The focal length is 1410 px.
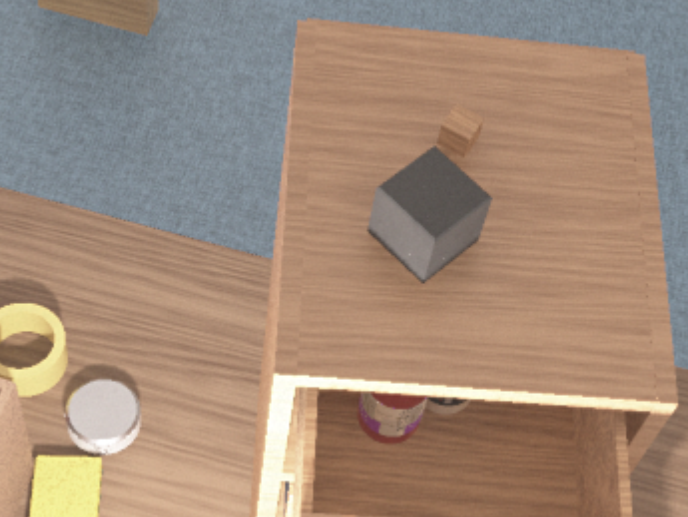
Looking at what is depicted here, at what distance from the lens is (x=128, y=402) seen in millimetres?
1640

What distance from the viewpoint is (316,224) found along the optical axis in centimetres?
102.5

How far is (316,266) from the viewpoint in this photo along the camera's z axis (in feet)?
3.300

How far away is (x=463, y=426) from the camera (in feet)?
3.711

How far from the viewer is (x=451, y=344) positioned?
38.70 inches

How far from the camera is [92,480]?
1.591 m
